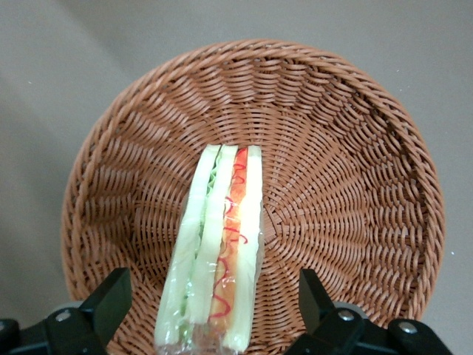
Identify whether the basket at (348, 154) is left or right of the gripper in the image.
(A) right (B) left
(A) right
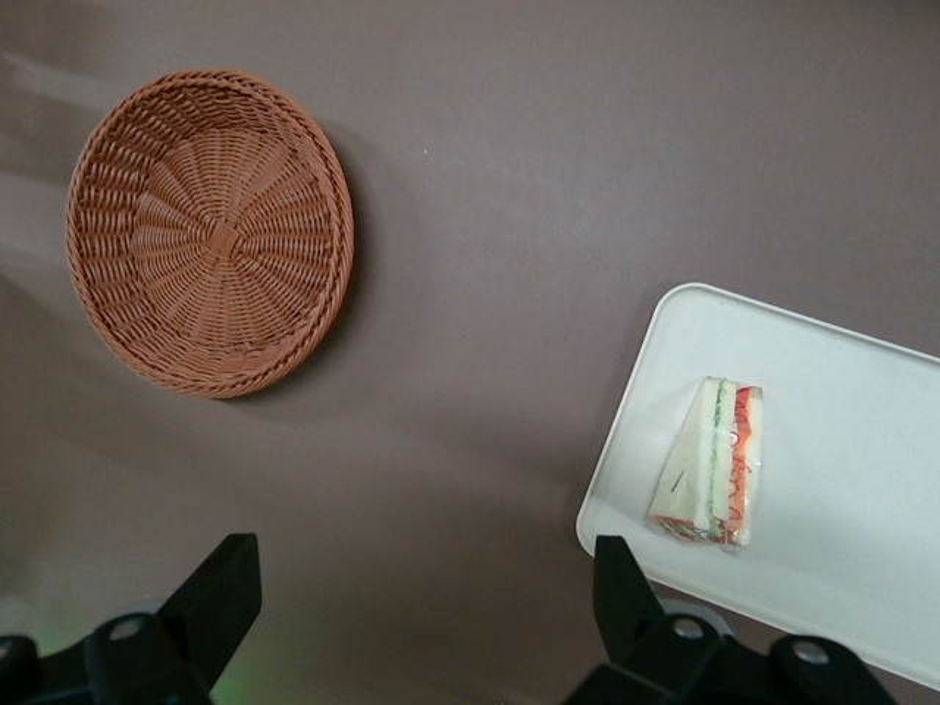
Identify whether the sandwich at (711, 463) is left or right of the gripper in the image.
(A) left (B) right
(B) right
